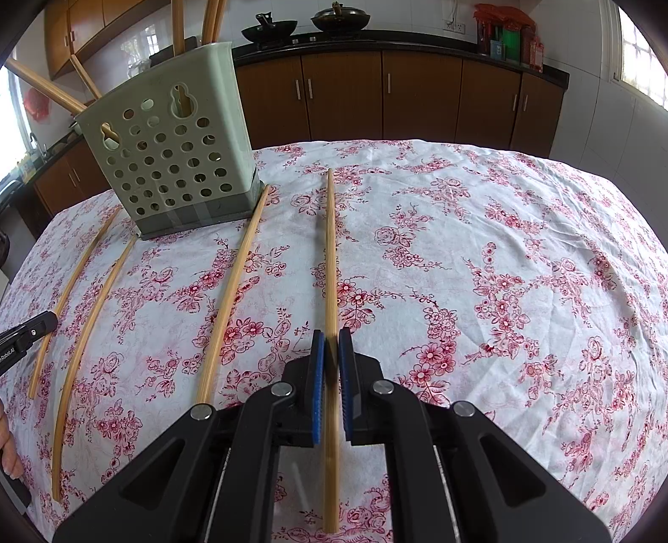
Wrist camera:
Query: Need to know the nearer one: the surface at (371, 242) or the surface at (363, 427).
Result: The nearer one is the surface at (363, 427).
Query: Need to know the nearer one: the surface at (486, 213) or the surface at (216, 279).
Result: The nearer one is the surface at (216, 279).
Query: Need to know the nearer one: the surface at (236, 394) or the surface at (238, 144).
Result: The nearer one is the surface at (236, 394).
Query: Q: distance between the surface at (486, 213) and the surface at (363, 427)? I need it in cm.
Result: Roughly 20.6 cm.
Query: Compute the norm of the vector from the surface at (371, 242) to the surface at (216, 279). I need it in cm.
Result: That's roughly 11.0 cm.
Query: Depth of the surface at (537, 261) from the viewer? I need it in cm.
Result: It's about 15.7 cm away.
